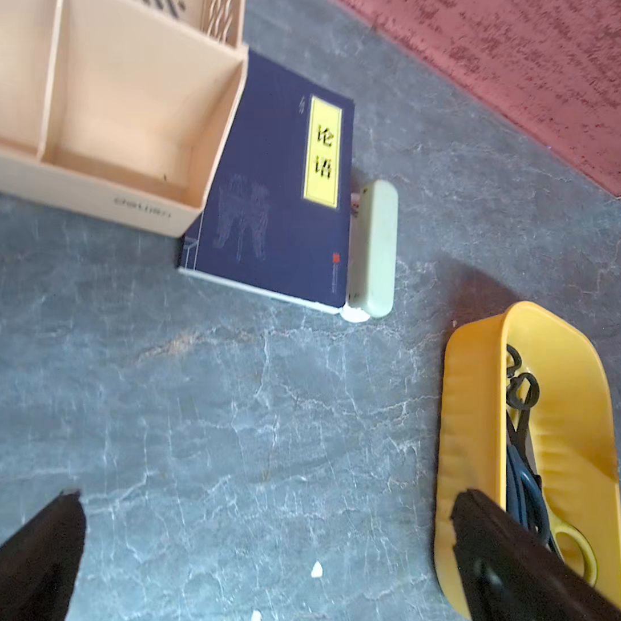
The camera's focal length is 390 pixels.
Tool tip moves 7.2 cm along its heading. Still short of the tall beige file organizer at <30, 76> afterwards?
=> yes
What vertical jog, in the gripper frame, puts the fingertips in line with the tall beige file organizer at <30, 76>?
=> The gripper should go 9.2 cm up.
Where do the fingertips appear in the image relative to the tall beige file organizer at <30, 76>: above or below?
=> The fingertips appear below the tall beige file organizer at <30, 76> in the image.
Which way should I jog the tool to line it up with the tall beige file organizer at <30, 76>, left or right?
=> Easy: left.
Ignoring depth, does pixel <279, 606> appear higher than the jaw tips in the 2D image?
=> No.
